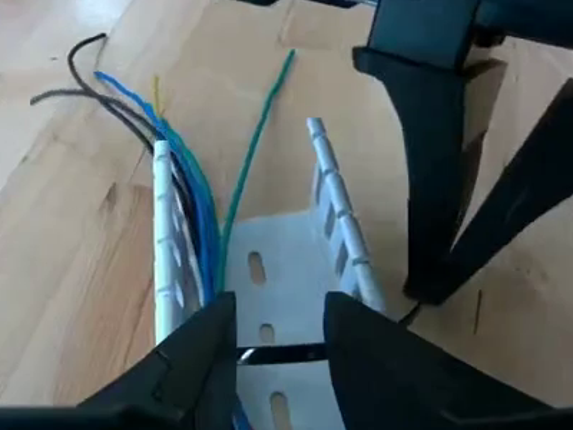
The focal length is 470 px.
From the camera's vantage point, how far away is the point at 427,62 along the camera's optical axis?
0.12 metres

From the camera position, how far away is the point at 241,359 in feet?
0.49

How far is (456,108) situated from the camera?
0.12 metres

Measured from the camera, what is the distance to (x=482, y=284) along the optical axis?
0.17 meters

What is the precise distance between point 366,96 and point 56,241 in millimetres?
153

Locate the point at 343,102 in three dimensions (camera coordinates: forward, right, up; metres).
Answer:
(0.224, 0.026, 0.053)

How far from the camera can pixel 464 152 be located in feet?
0.44

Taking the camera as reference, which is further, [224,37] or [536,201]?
[224,37]

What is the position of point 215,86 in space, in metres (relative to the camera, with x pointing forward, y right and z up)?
(0.231, -0.036, 0.064)

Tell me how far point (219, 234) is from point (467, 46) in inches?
4.01

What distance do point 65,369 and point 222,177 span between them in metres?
0.10

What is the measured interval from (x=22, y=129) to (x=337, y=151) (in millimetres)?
150

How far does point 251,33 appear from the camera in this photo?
10.11 inches

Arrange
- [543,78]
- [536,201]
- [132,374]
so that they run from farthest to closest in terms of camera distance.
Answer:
1. [543,78]
2. [536,201]
3. [132,374]

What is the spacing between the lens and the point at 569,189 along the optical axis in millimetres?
121

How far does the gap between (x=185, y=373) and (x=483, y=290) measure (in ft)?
0.43

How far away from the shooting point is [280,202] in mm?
188

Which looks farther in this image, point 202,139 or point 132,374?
point 202,139

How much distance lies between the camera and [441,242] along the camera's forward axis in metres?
0.15

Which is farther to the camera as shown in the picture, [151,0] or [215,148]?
[151,0]

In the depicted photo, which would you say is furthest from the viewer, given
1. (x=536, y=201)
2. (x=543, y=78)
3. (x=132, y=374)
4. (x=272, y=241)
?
(x=543, y=78)

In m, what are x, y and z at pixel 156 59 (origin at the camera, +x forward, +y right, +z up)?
(0.245, -0.070, 0.083)

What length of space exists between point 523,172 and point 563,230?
7.5 cm
